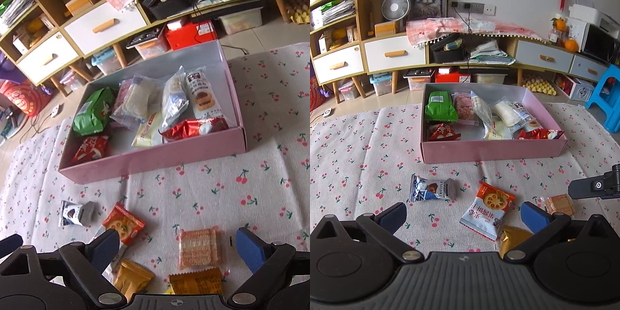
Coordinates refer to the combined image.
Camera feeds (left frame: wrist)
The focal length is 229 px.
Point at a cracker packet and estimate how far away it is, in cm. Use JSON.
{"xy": [123, 225], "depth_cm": 25.3}
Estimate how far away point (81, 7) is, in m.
0.741
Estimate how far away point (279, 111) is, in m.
0.259
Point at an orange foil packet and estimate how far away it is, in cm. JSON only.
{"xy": [197, 281], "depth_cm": 18.5}
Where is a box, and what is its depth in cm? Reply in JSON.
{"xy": [162, 162], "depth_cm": 27.1}
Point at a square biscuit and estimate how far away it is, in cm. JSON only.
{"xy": [200, 247], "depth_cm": 20.1}
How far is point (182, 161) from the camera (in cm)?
26.9
